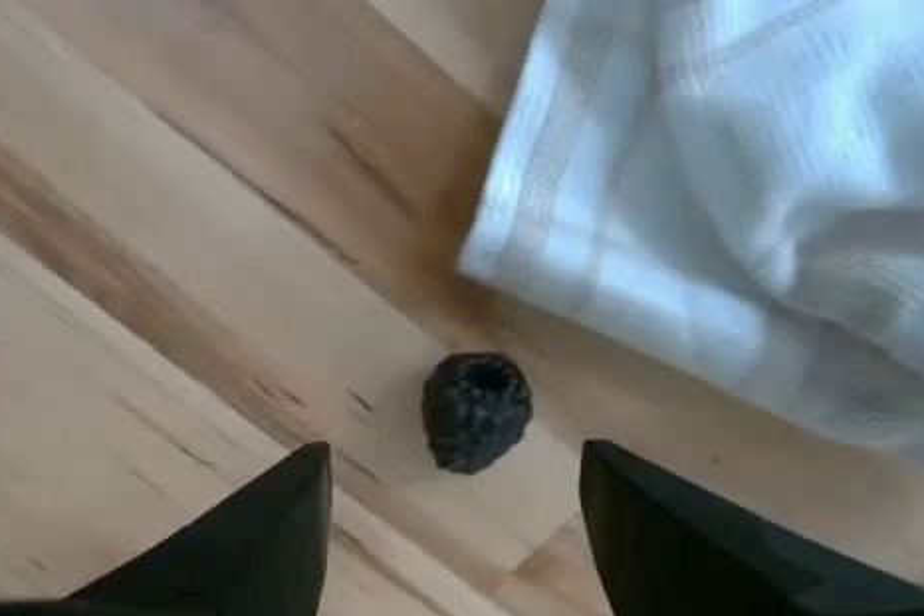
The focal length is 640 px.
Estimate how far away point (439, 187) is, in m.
0.132
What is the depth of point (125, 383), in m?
0.152
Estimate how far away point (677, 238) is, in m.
0.124
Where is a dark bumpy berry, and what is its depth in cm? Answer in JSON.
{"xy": [474, 412], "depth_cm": 12.6}
